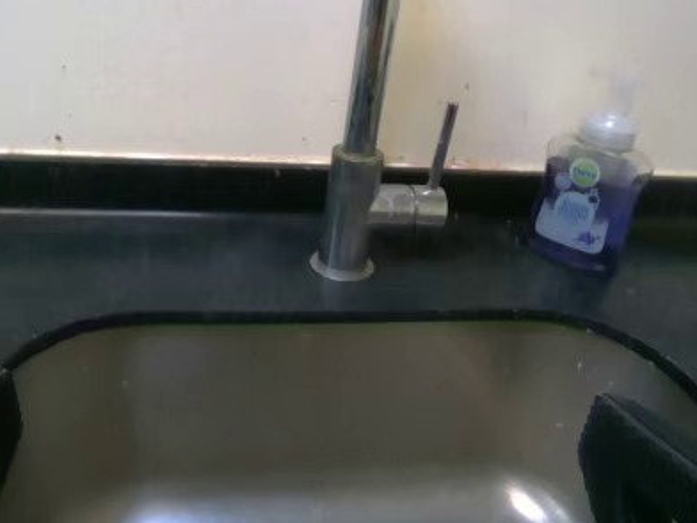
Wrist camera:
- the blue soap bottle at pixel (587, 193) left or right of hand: Right
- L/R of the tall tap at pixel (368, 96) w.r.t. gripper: Right
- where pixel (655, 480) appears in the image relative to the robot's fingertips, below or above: Below
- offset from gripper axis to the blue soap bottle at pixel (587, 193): Right: 22.2 cm; down: 13.2 cm
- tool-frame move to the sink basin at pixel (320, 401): Right: 1.0 cm; down: 20.5 cm; forward: 19.6 cm
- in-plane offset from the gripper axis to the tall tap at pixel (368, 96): Right: 3.8 cm; down: 3.7 cm
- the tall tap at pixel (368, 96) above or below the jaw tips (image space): Above
